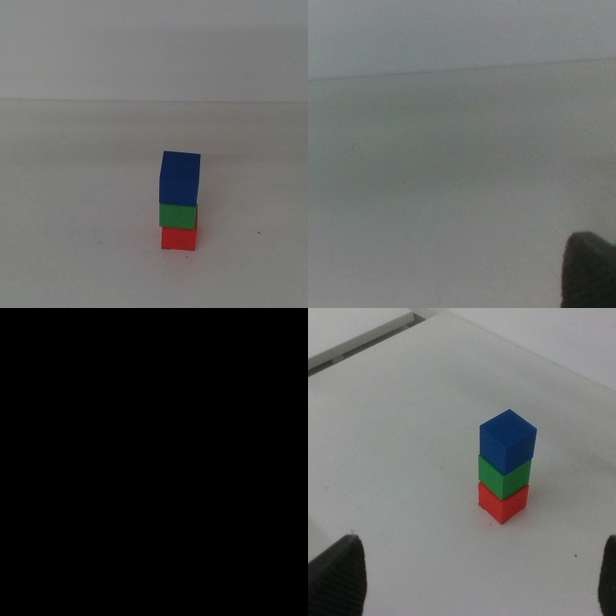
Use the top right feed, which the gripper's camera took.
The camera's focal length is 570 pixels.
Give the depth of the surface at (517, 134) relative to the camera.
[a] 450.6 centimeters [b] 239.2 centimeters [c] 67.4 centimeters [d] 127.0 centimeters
[c] 67.4 centimeters
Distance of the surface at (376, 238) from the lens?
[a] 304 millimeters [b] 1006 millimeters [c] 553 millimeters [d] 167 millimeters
[c] 553 millimeters
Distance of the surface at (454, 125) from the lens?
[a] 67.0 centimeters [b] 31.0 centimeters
[a] 67.0 centimeters
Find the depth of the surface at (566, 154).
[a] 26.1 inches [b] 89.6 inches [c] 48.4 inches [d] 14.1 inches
[a] 26.1 inches
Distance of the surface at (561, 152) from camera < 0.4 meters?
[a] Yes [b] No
[b] No
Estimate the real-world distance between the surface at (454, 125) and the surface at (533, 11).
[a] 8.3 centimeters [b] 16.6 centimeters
[b] 16.6 centimeters
